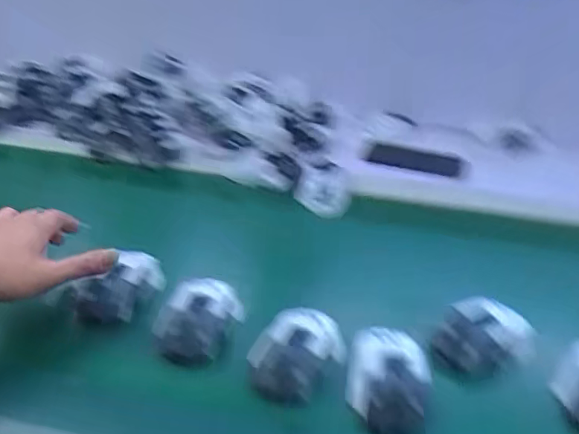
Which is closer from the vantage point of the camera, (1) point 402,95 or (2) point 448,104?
(1) point 402,95

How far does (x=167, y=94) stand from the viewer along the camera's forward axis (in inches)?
38.96

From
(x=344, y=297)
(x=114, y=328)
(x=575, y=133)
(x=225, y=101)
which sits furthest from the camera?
(x=575, y=133)

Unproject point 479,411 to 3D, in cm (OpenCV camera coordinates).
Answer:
(17.0, 17.4, 47.5)

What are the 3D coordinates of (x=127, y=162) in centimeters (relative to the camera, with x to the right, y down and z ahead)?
(-26.3, -8.9, 86.3)

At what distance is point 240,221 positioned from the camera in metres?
0.856

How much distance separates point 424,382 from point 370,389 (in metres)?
0.050

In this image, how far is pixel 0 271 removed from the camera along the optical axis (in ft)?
1.596

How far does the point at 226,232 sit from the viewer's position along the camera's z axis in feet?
2.884

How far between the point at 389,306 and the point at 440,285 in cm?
10.2

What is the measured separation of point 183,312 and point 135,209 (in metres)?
0.397

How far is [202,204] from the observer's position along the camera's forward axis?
2.810ft

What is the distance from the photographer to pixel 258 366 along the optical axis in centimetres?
49.5

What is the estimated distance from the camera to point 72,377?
19.36 inches

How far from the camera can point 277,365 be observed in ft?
1.608

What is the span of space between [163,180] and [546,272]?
59.4 centimetres

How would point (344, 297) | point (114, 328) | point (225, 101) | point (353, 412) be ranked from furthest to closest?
point (225, 101) → point (344, 297) → point (114, 328) → point (353, 412)

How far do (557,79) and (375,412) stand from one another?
104.9cm

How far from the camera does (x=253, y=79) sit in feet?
3.474

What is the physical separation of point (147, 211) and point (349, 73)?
397 millimetres

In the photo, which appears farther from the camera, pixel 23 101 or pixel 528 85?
pixel 528 85

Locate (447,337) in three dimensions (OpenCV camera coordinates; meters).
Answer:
(0.154, 0.117, 0.516)

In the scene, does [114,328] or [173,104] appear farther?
[173,104]
